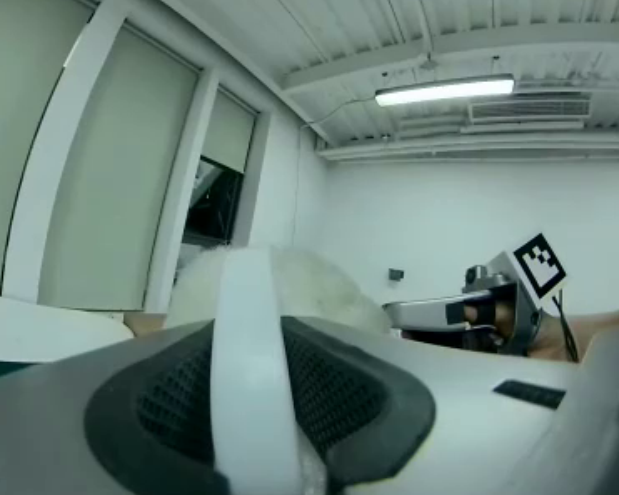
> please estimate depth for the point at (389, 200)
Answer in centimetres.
Around 323.0cm.
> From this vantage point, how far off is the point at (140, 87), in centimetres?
Around 128.6cm.
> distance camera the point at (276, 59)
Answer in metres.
Around 1.923m.
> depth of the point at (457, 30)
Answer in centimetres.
Around 139.0cm.
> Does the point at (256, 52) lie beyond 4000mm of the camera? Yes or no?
No.
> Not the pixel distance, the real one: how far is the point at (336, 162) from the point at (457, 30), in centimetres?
Around 230.7cm.
